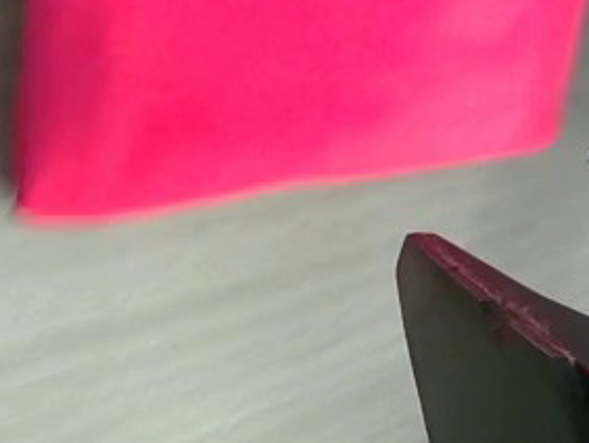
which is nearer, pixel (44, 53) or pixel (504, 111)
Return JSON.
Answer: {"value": "pixel (44, 53)"}
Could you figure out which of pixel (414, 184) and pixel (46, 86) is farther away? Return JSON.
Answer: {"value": "pixel (414, 184)"}
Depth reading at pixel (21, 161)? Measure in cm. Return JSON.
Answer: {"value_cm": 16.2}
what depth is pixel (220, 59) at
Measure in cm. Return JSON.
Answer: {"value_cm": 18.0}
